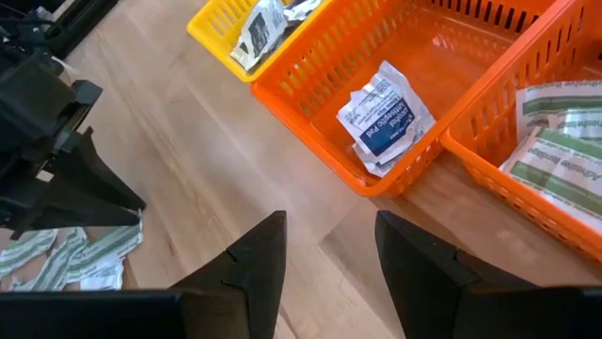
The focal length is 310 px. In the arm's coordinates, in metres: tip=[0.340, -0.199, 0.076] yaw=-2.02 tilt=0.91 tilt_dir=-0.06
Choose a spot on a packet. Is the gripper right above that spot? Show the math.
Packet: at (555, 165)
Spot straight below the gripper: (386, 260)
Offset right in the picture ~ 0.085 m
Offset up in the picture ~ 0.030 m
Picture right, in the arm's axes = (cos(yaw), sin(yaw)) = (cos(-2.02), sin(-2.02)) = (-0.434, -0.901)
Picture up, in the arm's axes = (-sin(yaw), cos(yaw)) = (0.901, -0.434)
Move = offset right * picture right + offset up * picture up = 0.085 * (-0.434, -0.901) + 0.030 * (0.901, -0.434) = (-0.010, -0.090) m
New position = tip + move = (0.340, -0.199) + (-0.010, -0.090) = (0.330, -0.289) m
Distance to move = sqrt((-0.010)**2 + (-0.090)**2) = 0.091 m
Lined up (within 0.02 m)? 0.091 >= 0.02, so no
